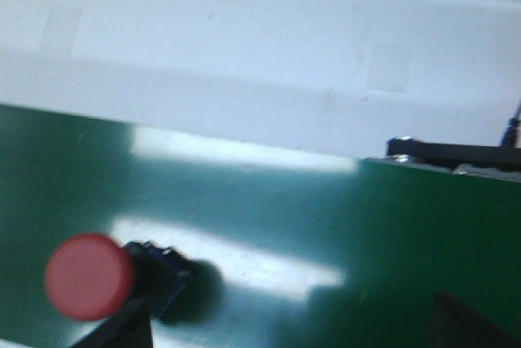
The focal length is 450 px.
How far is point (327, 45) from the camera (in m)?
0.355
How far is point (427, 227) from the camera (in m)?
0.246
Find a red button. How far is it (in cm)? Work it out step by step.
Pixel: (89, 273)
Endpoints: (57, 308), (119, 246)
Size in pixels = √((119 − 57)² + (308 − 246)²) = 88 px
Real size ≈ 3.1 cm
Distance from the camera = focal length × real size ÷ size in pixels = 450 × 3.1 ÷ 88 = 15.9 cm
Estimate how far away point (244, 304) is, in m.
0.249
